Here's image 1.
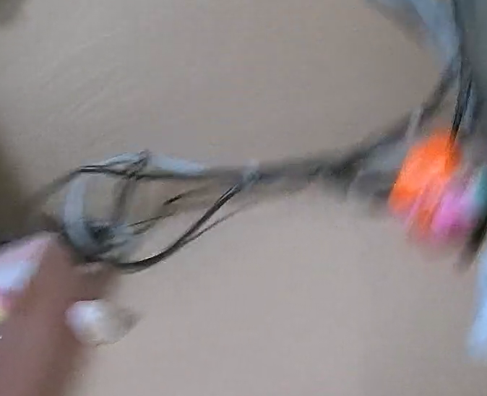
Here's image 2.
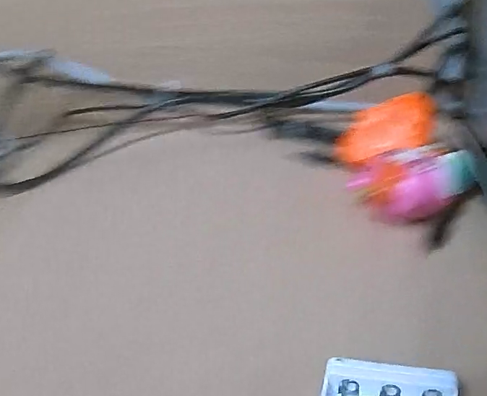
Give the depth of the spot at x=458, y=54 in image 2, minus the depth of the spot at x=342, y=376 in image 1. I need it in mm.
75

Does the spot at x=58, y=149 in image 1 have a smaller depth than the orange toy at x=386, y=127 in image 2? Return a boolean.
False

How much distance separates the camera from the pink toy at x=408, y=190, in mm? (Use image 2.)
256

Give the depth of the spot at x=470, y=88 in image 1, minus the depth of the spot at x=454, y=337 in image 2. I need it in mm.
228

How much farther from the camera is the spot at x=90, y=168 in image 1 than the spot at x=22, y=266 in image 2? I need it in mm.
202

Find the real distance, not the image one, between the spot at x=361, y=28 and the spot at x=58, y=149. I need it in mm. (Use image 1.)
316

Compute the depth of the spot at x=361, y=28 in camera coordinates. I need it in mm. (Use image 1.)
455

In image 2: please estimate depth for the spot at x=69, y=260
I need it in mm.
272

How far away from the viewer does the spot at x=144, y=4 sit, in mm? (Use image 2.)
380

